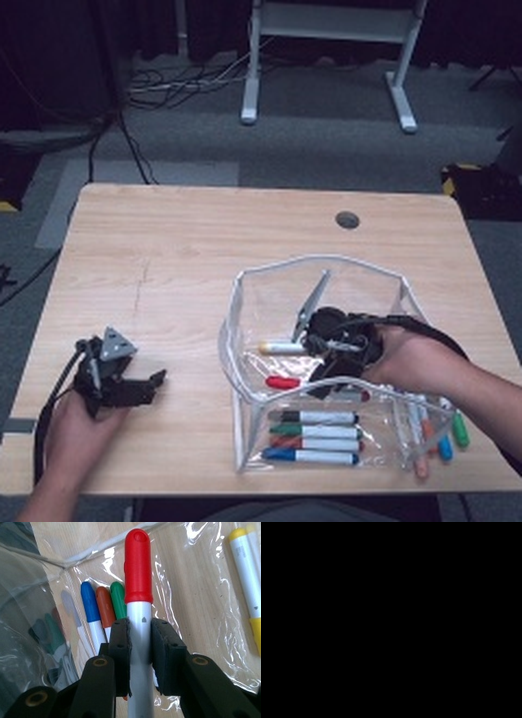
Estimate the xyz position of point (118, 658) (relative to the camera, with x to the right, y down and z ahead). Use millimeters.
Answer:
(-5, 16, 76)

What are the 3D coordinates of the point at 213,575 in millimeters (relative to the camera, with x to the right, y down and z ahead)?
(88, -47, 191)

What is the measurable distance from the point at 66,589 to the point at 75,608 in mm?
26

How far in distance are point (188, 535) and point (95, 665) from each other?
180 mm

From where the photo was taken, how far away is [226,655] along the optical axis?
196 millimetres

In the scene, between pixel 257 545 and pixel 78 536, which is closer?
pixel 257 545

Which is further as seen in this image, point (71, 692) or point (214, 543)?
point (214, 543)

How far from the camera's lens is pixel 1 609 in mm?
230

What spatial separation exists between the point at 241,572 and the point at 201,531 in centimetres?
6.0

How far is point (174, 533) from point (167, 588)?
2.32 inches

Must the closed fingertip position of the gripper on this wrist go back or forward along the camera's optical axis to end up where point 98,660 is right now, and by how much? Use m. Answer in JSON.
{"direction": "back", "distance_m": 0.041}

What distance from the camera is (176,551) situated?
194 mm

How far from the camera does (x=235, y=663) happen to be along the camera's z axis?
0.642 ft

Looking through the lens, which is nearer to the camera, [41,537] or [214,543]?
[214,543]

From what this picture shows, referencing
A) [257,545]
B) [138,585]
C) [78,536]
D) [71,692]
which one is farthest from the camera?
[78,536]

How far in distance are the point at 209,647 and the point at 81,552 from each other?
18.2 centimetres

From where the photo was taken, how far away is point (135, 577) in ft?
0.369

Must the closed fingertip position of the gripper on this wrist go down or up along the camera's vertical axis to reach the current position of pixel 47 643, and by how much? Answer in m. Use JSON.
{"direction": "down", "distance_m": 0.023}

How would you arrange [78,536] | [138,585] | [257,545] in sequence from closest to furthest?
[138,585] → [257,545] → [78,536]

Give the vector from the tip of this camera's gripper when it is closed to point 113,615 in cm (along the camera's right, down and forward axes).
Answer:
(-2.4, -1.4, 8.6)

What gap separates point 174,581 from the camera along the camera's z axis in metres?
0.197

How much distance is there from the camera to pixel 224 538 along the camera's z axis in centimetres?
18.6

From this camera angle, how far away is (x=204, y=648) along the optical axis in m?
0.199

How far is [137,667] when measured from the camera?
0.312 feet

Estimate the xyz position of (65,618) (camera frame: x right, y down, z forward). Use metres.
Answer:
(-0.081, -0.002, 0.218)

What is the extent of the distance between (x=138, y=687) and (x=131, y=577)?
0.218 feet

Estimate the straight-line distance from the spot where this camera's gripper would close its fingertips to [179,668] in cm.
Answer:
4.2
